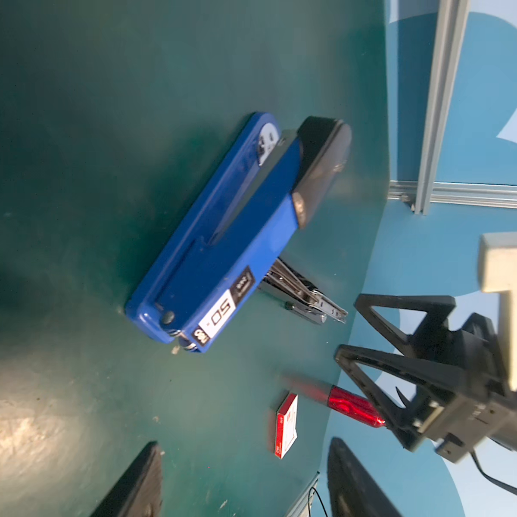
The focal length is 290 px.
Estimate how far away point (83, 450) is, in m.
0.13
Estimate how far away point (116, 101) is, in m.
0.11
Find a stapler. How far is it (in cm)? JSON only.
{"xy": [266, 187], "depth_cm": 14.8}
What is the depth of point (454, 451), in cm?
18.7
